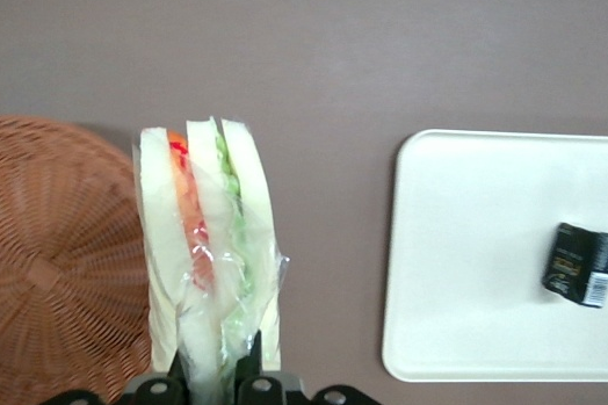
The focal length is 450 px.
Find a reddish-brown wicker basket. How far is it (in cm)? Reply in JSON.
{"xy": [11, 265], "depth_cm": 43.3}
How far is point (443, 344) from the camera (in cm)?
48.2
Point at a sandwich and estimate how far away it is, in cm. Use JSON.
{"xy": [207, 255], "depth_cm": 14.4}
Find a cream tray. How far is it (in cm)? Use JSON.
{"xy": [486, 255], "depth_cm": 46.9}
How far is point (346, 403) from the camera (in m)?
0.107
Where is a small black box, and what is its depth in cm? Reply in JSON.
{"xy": [583, 265], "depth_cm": 42.9}
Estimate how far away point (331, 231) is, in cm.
45.7
